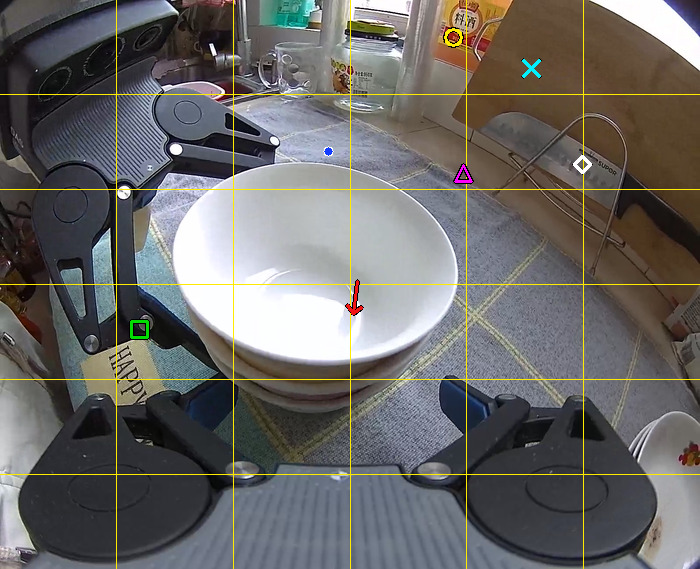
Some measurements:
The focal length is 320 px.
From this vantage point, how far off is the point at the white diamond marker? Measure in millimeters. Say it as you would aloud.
two hundred forty-two millimetres
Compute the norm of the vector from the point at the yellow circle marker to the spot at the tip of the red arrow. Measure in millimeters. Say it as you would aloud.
four hundred seventy-four millimetres
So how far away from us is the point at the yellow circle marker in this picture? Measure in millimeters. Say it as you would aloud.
three hundred forty-six millimetres
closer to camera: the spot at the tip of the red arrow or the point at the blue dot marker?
the spot at the tip of the red arrow
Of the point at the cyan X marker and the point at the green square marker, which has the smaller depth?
the point at the green square marker
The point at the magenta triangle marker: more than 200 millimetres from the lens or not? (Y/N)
Y
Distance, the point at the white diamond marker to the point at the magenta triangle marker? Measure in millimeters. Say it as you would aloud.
one hundred forty-nine millimetres
